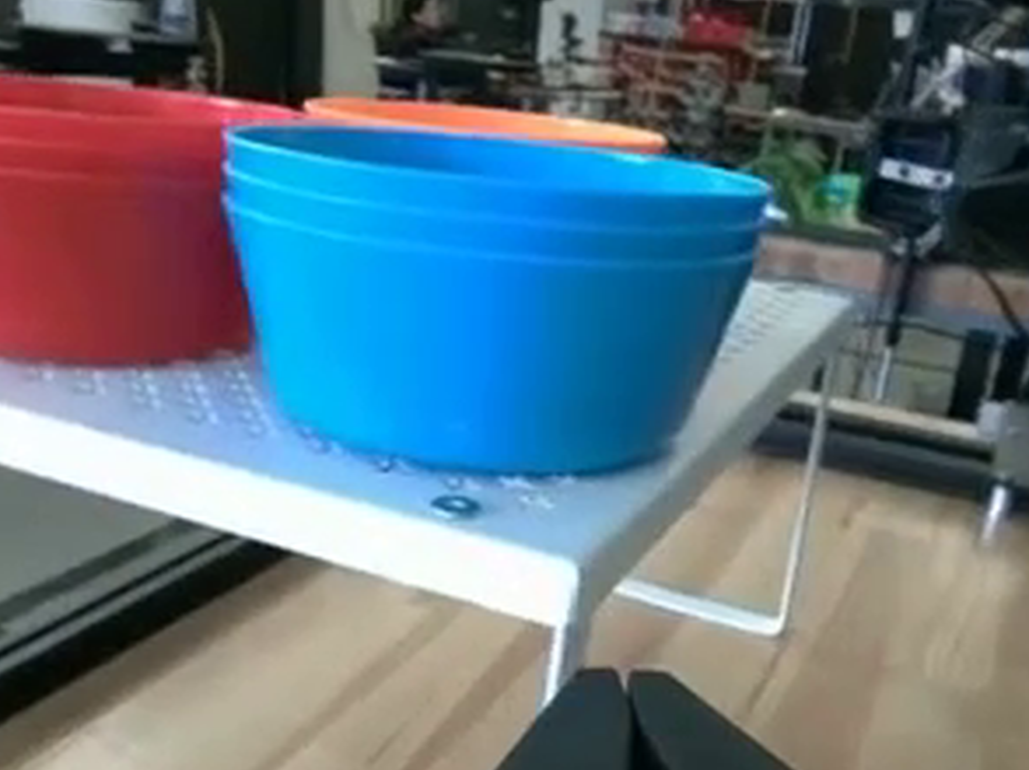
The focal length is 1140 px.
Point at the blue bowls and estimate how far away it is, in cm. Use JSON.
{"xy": [498, 281], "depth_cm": 20.8}
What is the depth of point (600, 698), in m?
0.098
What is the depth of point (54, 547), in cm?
219.8
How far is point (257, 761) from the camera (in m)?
0.410
